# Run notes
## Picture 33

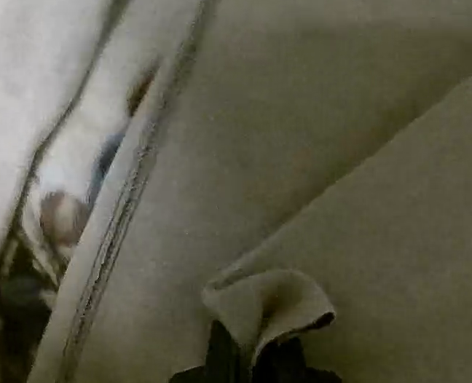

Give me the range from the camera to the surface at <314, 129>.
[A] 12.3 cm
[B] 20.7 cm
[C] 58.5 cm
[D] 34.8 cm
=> [A] 12.3 cm
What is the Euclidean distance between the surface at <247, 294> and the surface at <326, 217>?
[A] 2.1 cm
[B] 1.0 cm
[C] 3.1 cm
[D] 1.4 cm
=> [C] 3.1 cm
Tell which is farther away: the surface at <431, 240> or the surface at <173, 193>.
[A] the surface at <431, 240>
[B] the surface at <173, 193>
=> [B] the surface at <173, 193>
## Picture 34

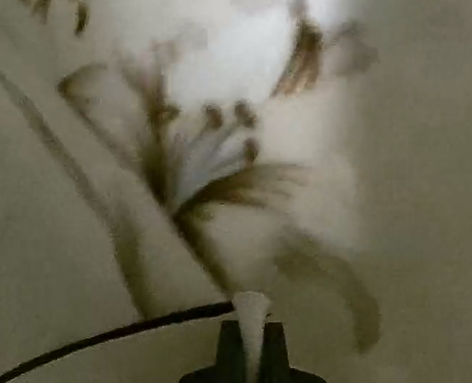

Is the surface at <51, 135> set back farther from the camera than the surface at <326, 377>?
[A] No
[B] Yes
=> [B] Yes
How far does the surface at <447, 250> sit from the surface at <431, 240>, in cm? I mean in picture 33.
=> 0.6 cm
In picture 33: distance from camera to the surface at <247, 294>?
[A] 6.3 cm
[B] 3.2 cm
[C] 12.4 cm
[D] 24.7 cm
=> [C] 12.4 cm
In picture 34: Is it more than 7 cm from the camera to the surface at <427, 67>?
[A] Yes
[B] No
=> [A] Yes
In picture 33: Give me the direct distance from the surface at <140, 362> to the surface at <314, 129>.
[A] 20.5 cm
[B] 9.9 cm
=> [B] 9.9 cm
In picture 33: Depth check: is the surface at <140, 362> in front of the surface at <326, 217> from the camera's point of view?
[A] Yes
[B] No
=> [B] No
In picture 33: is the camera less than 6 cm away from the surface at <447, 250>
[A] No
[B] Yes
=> [A] No
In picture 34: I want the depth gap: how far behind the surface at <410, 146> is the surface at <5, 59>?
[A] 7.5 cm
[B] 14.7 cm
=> [A] 7.5 cm
